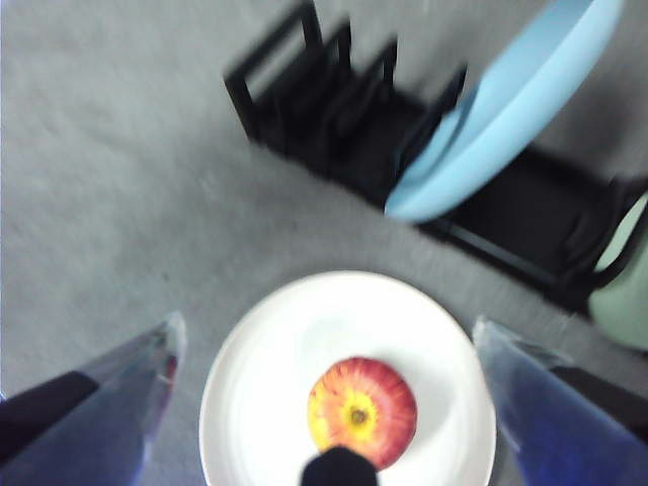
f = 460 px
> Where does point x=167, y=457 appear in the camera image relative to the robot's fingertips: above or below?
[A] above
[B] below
B
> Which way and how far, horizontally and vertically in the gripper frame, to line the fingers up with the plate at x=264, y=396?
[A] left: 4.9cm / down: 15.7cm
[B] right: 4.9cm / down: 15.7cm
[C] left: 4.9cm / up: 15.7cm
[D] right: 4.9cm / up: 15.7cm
A
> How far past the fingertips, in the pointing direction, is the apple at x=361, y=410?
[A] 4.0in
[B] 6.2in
A
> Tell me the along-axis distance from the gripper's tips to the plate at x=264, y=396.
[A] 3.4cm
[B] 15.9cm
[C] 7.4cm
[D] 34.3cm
B
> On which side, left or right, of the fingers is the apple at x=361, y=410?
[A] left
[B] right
B
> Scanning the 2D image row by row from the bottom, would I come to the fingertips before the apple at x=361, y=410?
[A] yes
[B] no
B
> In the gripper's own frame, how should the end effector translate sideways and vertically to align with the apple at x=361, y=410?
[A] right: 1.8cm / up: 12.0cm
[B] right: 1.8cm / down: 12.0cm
B
